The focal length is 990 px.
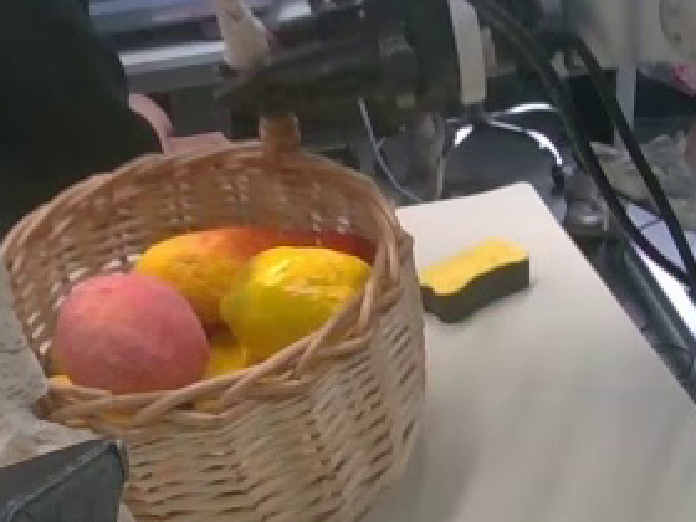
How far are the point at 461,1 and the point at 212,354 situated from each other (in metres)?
0.186

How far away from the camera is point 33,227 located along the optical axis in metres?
0.489

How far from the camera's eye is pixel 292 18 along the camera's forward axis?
43.8 centimetres

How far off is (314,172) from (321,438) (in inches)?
6.17

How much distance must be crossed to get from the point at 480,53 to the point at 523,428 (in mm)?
192

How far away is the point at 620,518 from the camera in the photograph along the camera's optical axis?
430 millimetres

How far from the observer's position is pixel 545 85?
42.6 centimetres

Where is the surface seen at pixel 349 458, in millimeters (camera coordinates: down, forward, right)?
(80, 394, 0)

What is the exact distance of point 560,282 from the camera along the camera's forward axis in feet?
2.098

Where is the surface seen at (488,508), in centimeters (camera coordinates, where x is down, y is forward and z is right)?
(11.3, 44.3, 6.4)

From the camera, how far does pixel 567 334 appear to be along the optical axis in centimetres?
58.2

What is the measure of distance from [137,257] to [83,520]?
0.452 metres

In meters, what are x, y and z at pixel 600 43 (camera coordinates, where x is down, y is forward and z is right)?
(-0.088, 0.422, 0.104)

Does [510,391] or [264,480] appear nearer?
[264,480]

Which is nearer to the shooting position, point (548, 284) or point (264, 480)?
point (264, 480)

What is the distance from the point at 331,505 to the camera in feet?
1.306

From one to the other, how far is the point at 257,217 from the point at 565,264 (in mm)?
236

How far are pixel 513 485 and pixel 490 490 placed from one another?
0.037 ft

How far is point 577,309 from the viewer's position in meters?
0.608

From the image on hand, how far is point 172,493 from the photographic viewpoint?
0.359m
